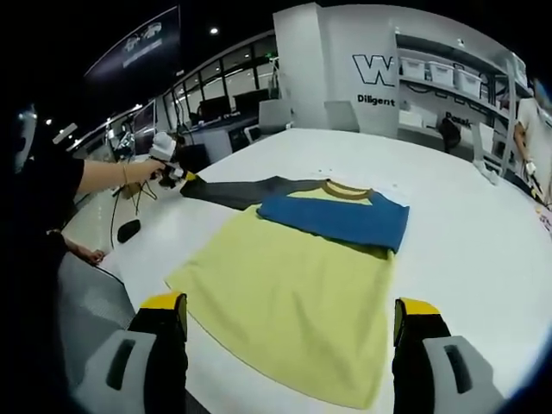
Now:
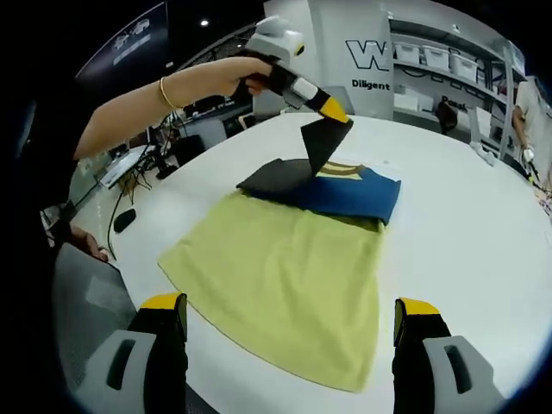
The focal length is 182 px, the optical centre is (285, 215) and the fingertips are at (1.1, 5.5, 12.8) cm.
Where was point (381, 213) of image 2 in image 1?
[391, 242]
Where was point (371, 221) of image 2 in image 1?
[381, 249]
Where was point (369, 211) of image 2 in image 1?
[380, 240]
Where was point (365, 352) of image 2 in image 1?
[374, 375]
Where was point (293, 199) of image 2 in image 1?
[305, 224]
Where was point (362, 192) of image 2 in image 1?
[372, 219]
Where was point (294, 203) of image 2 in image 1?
[306, 228]
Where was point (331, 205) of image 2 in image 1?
[343, 232]
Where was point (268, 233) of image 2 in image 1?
[279, 258]
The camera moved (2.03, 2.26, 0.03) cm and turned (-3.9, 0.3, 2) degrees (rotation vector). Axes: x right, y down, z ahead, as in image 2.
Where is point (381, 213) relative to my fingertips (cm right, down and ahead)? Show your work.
Match in image 1: (391, 242)
Lens distortion: too large to triangulate
Estimated depth ~ 26.2 cm
Right of the camera ~ 15.2 cm
Down from the camera ~ -0.4 cm
From the fingertips = (right, down, depth) - fingertips = (15.2, -0.4, 26.2) - (1.1, 5.5, 12.8) = (14.1, -5.9, 13.4) cm
Between the fingers? no
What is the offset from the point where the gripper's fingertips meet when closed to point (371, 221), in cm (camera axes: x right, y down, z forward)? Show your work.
Match in image 1: (381, 249)
Lens distortion: too large to triangulate
Estimated depth ~ 28.1 cm
Right of the camera ~ 14.3 cm
Down from the camera ~ 0.9 cm
From the fingertips = (right, down, depth) - fingertips = (14.3, 0.9, 28.1) - (1.1, 5.5, 12.8) = (13.2, -4.6, 15.3) cm
Between the fingers? no
